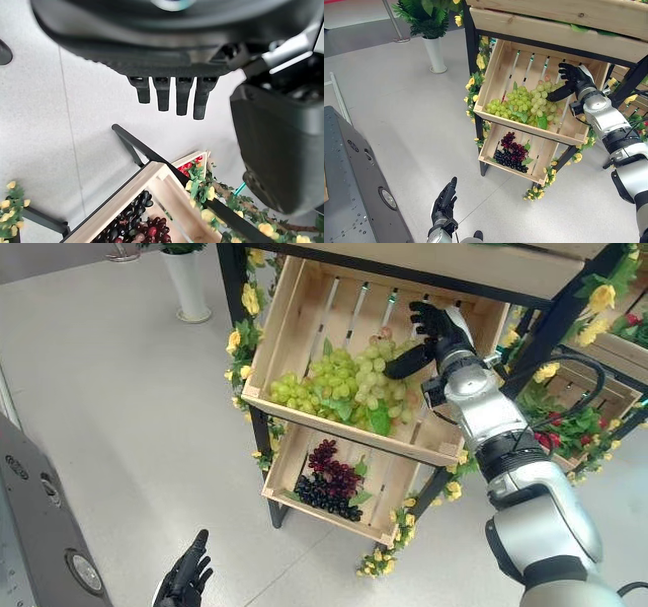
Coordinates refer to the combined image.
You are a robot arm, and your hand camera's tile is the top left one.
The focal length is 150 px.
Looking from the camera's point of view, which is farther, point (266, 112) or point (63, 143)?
point (63, 143)

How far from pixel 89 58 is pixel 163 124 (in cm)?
84.7

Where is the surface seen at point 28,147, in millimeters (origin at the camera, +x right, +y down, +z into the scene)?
(-466, 74, 498)

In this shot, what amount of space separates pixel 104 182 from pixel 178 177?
502 millimetres

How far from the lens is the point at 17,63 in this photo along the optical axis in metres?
0.42

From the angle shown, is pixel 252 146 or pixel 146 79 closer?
pixel 252 146

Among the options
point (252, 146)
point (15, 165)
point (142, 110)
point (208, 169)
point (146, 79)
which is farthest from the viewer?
point (208, 169)

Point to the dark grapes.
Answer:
(134,227)

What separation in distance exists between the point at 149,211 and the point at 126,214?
0.07 meters

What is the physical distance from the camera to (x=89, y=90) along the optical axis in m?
0.56

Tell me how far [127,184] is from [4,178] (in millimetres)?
414

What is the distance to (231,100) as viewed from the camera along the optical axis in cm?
7.2

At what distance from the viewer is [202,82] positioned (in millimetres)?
101

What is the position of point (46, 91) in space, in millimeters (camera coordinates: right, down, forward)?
(-389, -107, 482)

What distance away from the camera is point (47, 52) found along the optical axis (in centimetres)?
45.2

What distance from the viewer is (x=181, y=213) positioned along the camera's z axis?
1.515ft

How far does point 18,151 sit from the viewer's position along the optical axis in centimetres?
48.4

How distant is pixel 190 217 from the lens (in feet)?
1.50
